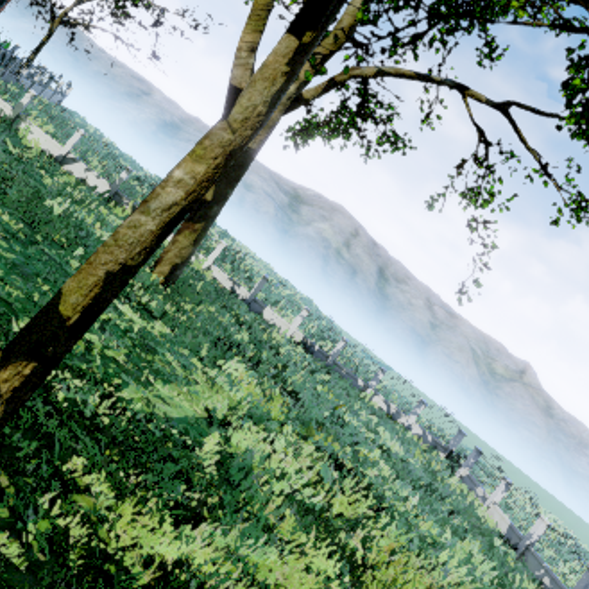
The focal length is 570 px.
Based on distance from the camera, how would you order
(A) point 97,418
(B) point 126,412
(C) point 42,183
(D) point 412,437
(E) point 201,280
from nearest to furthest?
1. (A) point 97,418
2. (B) point 126,412
3. (C) point 42,183
4. (E) point 201,280
5. (D) point 412,437

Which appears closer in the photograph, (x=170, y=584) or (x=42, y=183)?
(x=170, y=584)

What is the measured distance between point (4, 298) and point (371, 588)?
33.7 ft

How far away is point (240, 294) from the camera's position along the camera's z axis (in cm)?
3306

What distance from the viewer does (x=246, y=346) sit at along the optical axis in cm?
2432

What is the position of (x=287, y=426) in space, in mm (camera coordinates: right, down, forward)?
(-238, 4162, 20133)

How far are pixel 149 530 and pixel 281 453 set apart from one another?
7.30 meters

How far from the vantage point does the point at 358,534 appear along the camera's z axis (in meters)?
15.8

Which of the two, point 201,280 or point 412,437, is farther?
point 412,437

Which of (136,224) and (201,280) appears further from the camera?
(201,280)

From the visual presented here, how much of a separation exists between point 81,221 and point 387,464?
15.5 meters

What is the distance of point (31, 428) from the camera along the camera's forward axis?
32.8 feet

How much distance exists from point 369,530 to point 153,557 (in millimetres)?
8126

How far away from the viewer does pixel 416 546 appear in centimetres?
1833

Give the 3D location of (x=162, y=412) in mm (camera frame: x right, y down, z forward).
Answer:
(-3100, 2604, 14137)

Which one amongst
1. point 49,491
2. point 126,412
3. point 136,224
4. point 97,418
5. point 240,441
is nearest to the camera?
point 136,224

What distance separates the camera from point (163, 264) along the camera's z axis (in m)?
23.5

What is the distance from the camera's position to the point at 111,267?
824 cm

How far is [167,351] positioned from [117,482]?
731 cm

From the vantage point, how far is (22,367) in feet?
26.7

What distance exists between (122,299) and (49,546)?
37.0 ft

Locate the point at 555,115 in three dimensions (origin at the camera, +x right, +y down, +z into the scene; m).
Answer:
(11.19, -7.74, 23.49)

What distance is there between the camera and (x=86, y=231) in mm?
21171
